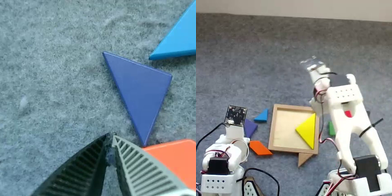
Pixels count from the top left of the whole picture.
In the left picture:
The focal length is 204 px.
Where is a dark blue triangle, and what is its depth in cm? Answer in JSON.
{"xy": [138, 93], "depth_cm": 12.6}
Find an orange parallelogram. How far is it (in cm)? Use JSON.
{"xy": [195, 168], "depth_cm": 11.9}
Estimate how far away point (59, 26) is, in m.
0.144
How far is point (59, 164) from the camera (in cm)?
13.8
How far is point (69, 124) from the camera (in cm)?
13.9
